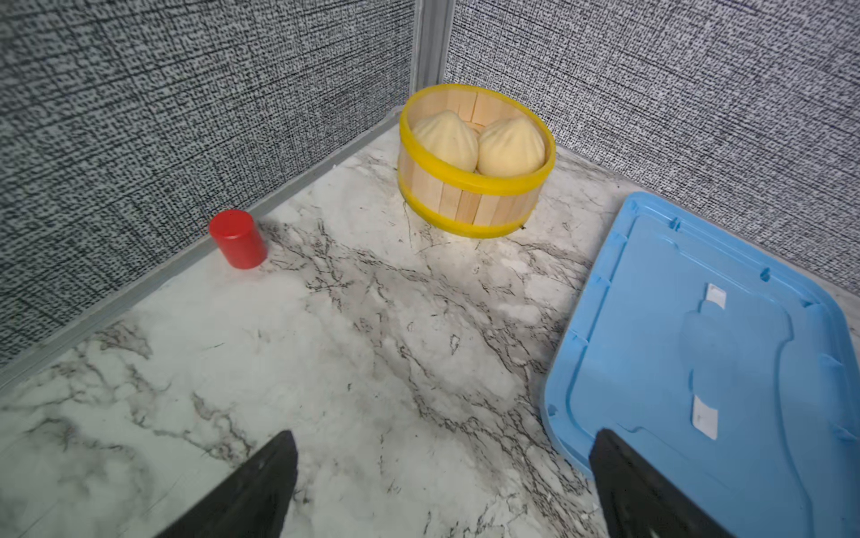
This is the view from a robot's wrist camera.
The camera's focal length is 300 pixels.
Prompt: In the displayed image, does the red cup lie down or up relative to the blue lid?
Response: Up.

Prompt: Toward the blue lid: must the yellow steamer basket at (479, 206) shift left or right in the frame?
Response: Right.

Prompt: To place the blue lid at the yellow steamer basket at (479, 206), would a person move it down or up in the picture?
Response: Up.

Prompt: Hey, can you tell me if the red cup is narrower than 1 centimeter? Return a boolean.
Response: False

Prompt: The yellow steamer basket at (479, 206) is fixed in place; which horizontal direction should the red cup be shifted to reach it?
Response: Right.

